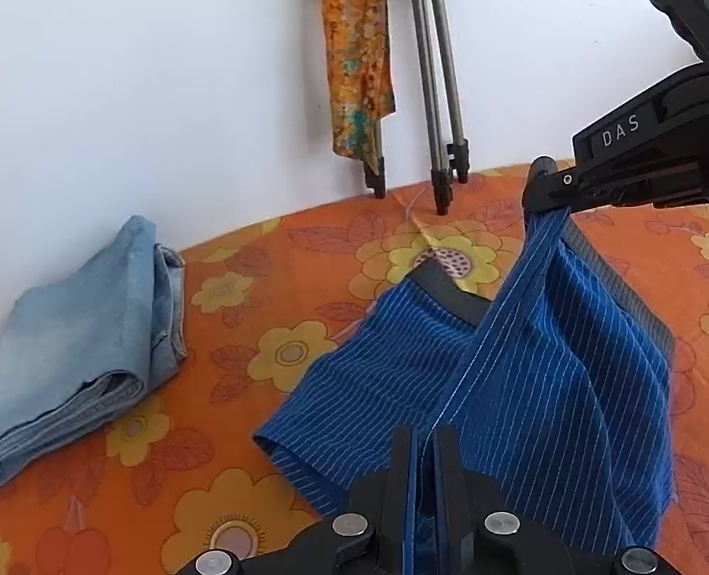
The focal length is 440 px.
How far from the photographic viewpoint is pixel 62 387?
30.3cm

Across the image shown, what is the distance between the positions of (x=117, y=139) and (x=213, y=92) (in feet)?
0.40

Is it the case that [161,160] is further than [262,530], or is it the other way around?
[161,160]

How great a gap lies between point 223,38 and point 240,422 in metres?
0.38

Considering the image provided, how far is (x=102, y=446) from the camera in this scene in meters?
0.30

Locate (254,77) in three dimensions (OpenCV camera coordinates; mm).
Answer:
(-115, -228, 436)

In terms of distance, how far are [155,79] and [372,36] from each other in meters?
0.23

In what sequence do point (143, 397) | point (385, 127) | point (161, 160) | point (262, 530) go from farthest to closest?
point (385, 127) → point (161, 160) → point (143, 397) → point (262, 530)

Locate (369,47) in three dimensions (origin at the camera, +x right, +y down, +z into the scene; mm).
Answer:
(7, -244, 402)

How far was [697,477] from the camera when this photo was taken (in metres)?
0.19

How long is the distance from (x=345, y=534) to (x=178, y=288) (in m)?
0.42

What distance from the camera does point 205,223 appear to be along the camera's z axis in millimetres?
517

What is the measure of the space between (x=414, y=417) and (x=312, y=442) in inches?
2.55

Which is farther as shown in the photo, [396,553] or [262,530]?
[262,530]

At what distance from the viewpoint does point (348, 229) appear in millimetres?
482

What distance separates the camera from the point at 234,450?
28.0cm

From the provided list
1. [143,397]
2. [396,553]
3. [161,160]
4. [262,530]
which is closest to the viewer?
[396,553]

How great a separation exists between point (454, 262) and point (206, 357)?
0.24m

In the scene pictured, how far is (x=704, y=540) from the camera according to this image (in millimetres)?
155

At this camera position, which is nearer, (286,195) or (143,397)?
(143,397)

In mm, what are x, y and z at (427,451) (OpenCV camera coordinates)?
(19, 44, 112)

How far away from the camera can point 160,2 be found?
35.9 cm

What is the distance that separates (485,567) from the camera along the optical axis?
2.56 inches
